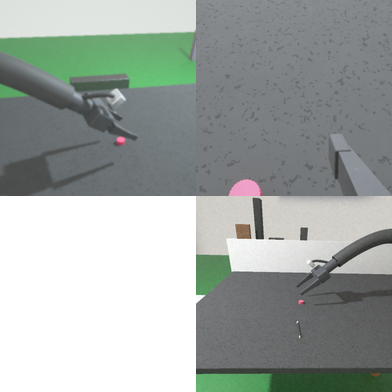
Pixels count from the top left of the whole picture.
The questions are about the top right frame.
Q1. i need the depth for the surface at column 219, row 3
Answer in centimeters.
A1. 42.3 centimeters

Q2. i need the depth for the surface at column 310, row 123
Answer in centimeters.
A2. 24.5 centimeters

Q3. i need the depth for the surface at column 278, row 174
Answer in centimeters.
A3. 21.1 centimeters

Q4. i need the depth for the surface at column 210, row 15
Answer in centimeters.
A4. 39.7 centimeters

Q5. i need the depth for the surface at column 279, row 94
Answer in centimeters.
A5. 27.3 centimeters

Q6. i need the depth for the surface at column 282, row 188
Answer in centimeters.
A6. 20.3 centimeters

